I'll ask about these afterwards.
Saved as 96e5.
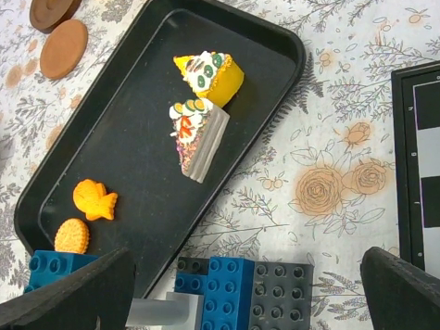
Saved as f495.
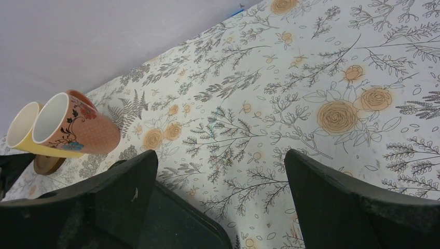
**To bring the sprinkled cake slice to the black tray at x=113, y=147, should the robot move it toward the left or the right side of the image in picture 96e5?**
Left.

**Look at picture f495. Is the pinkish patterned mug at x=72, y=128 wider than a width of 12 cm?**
No.

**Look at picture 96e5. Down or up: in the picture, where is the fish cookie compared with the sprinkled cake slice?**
Down.

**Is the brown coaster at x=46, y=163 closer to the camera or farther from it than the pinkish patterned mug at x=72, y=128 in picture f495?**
Farther.

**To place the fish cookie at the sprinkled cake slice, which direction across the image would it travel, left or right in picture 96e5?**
Right.

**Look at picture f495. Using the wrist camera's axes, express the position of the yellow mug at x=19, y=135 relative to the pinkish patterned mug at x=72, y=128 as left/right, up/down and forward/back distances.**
Left by 12.8 cm, then down by 1.3 cm, then forward by 5.7 cm.

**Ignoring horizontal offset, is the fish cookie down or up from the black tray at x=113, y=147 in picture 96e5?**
Down.

